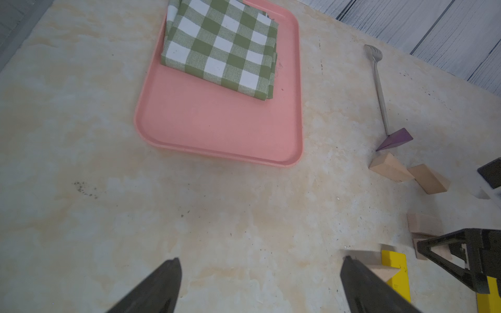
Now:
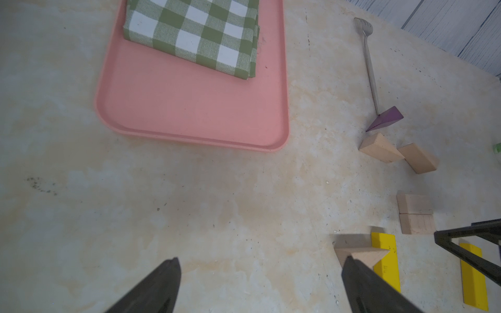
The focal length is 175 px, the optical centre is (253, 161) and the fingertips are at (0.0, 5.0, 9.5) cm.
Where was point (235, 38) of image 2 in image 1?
[256, 64]
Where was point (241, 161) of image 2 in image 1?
[257, 175]
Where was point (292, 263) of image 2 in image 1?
[303, 276]
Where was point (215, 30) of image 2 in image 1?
[239, 57]
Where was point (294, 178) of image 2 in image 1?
[306, 193]
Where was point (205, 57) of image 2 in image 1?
[229, 80]
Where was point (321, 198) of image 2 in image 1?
[332, 213]
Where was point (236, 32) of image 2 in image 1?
[257, 59]
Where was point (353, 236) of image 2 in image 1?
[363, 253]
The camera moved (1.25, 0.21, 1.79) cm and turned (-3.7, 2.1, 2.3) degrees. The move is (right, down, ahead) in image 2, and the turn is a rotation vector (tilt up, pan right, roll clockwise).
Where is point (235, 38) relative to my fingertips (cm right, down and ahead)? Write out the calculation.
Match in image 1: (256, 64)
Lens distortion: small, but non-square pixels can throw off triangulation
Depth ≈ 23.9 cm
Right of the camera ≈ -2.4 cm
Down from the camera ≈ -15.7 cm
Offset = (right, down, depth) - fingertips = (-2.4, -15.7, 23.9) - (0.0, 5.0, 9.5) = (-2.4, -20.7, 14.4) cm
Would the fingertips close on that exact spot? no
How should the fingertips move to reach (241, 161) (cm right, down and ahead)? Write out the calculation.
Match in image 1: (257, 175)
Lens distortion: small
Corrected for the turn = (257, 175) rotated by (3.7, -2.1, -2.3) degrees = (251, 164)
Disparity in x = 251 - 241 = 10 px
Pixels from centre = 251 - 253 = -2 px
Depth = (focal length × move right - pixels from centre × move ahead) / disparity = (175 × 1.25 - (-2) × 1.79) / 10 = (218.75 - (-3.58)) / 10 = 222.33 / 10 = 22.2 cm
Right of the camera = (x - centre x) × depth / focal length = (241 - 253) × 22.2 / 175 = -1.5 cm
Down from the camera = (y - centre y) × depth / focal length = (161 - 161) × 22.2 / 175 = 0.0 cm
Offset = (right, down, depth) - fingertips = (-1.5, 0.0, 22.2) - (0.0, 5.0, 9.5) = (-1.5, -5.0, 12.7) cm
Would the fingertips close on that exact spot? no
